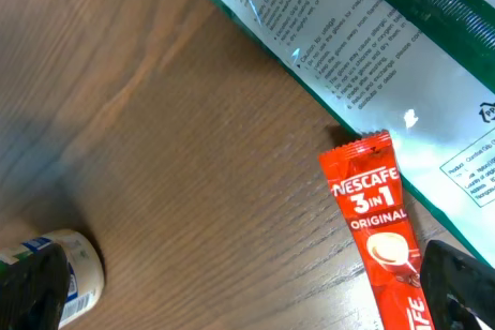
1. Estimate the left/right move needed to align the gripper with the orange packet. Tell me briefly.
About 55mm to the right, I think.
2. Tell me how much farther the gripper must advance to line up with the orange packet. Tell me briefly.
That'd be 70mm.
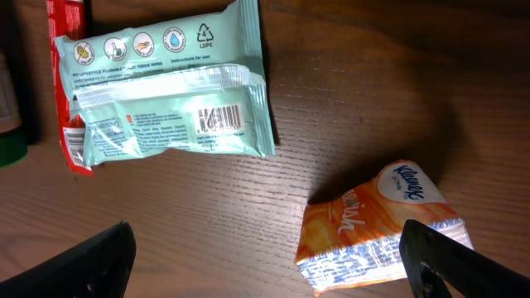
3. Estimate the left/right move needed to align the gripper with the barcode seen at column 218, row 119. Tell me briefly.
About 26mm to the left, I think.
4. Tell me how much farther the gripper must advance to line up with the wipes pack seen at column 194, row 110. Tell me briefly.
That'd be 76mm.
